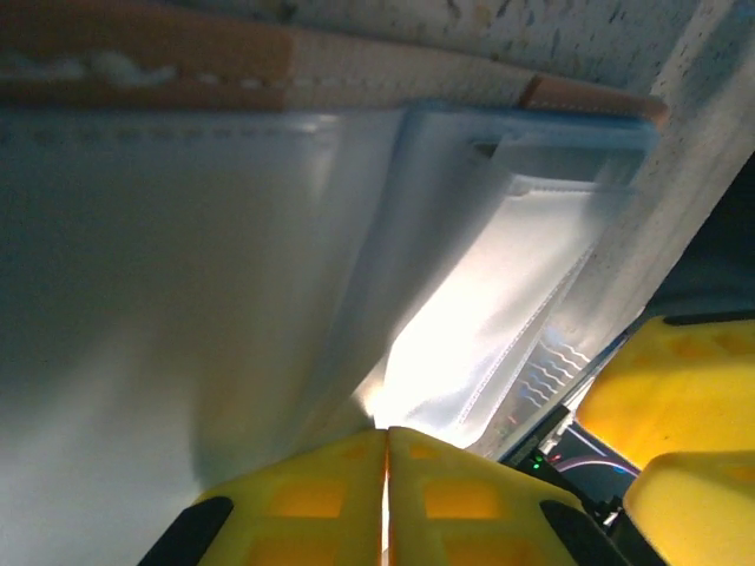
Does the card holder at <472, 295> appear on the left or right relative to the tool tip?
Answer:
right
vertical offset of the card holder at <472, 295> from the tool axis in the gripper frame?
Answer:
up: 31 millimetres
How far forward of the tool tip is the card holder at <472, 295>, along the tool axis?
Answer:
10 millimetres
